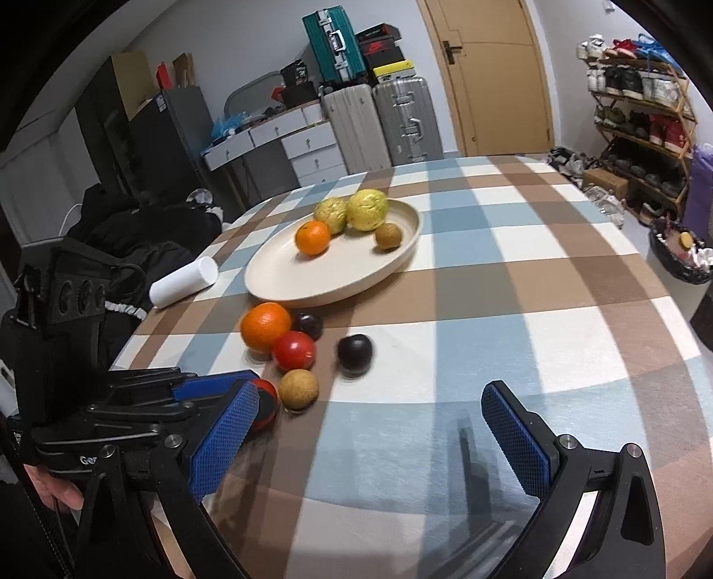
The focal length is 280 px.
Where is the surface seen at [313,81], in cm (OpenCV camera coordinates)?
(-38.4, -152.9, 134.0)

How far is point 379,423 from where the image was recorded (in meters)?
0.149

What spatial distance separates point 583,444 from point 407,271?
0.199m

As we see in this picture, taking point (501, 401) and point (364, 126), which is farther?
point (364, 126)

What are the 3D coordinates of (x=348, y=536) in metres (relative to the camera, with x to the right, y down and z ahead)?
(-0.011, 0.114, 0.102)

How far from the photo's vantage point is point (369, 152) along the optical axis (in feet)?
5.193

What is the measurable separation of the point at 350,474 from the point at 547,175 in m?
0.498

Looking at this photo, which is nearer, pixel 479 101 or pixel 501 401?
pixel 501 401

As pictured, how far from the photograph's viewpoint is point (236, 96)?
5.165 feet

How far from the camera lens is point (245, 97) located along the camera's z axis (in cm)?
158.9

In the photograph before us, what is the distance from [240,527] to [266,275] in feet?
0.833

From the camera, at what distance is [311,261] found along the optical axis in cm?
30.5

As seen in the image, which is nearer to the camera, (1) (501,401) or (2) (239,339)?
(1) (501,401)

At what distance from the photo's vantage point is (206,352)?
0.242 meters

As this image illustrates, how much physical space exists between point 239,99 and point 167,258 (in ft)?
6.525

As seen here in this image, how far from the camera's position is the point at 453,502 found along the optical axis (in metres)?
0.104

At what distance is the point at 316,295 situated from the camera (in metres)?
0.210

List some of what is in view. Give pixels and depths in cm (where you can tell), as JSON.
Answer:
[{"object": "white roll", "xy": [183, 283], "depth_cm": 33.2}, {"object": "shoe rack", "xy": [642, 112]}]
